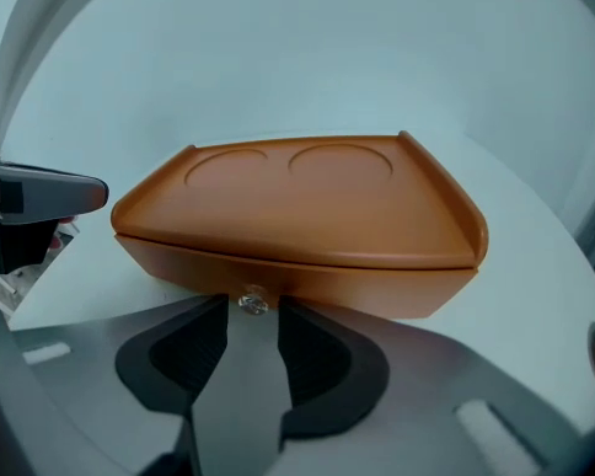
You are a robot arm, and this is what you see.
Operator: distance camera point (x=123, y=212)
Answer in cm. No need to be exact.
Robot: 11 cm.
Operator: distance camera point (x=110, y=313)
Answer in cm. No need to be exact.
Robot: 12 cm.
Operator: distance camera point (x=144, y=116)
Answer in cm. No need to be exact.
Robot: 36 cm.
Operator: distance camera point (x=148, y=169)
Answer in cm. No need to be exact.
Robot: 50 cm.
Operator: distance camera point (x=342, y=146)
Answer in cm. No need to be exact.
Robot: 16 cm.
